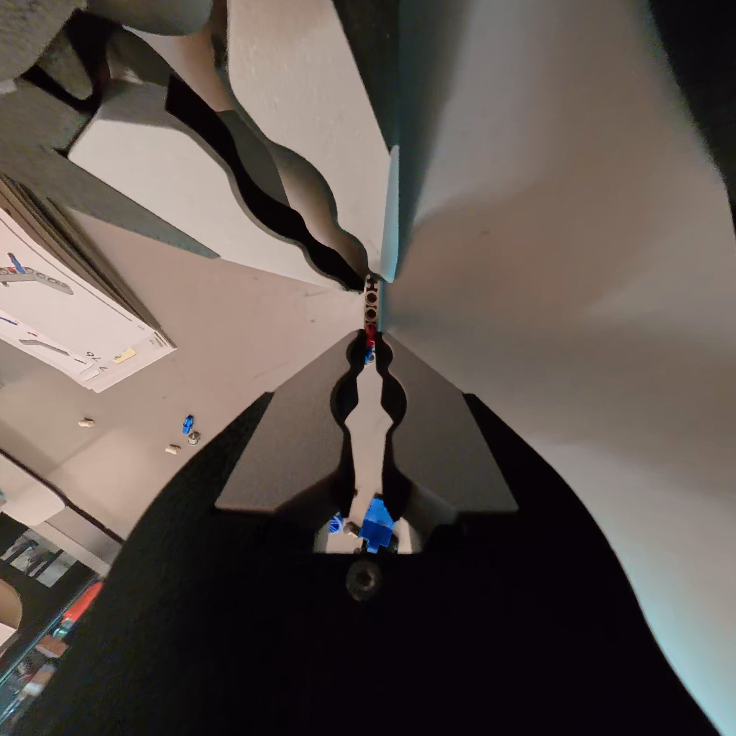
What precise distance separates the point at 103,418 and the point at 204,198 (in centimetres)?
26.7

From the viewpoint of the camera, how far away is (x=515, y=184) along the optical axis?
0.12 meters

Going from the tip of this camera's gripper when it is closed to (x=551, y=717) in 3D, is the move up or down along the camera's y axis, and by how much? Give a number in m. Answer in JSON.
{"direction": "down", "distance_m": 0.057}

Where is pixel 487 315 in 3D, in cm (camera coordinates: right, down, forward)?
(5.6, -2.5, 14.5)

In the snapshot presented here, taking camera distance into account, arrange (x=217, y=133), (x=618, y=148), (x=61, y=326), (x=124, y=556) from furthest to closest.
1. (x=61, y=326)
2. (x=618, y=148)
3. (x=217, y=133)
4. (x=124, y=556)

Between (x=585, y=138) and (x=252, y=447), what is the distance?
146mm

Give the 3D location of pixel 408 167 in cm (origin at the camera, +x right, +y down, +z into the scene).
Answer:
(1.6, -7.9, 12.2)

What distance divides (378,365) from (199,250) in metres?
0.07

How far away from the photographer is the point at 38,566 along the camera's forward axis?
2063 mm

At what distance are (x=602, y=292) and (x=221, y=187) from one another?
0.15 m

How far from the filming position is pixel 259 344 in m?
0.18

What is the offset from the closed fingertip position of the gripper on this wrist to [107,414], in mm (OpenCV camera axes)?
(-216, 53, 103)

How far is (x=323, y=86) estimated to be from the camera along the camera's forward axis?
6.6 centimetres

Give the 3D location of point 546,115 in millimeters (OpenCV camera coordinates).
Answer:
(61, -86, 105)

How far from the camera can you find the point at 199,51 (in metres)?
0.12

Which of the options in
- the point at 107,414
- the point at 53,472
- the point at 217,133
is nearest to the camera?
the point at 217,133

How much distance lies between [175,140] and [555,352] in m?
0.16

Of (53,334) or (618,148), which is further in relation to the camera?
(53,334)

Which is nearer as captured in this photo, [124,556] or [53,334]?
[124,556]

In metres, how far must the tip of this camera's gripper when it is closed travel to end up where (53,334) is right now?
0.21

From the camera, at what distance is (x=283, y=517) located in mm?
64

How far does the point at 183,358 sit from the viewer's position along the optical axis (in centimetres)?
20.3

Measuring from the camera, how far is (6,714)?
125.8 centimetres

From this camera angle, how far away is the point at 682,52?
0.09m

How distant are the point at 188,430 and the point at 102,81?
8.51 inches

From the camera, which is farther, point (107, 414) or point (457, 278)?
point (107, 414)

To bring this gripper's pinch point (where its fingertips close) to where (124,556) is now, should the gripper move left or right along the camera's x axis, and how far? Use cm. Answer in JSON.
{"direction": "left", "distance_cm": 4.5}
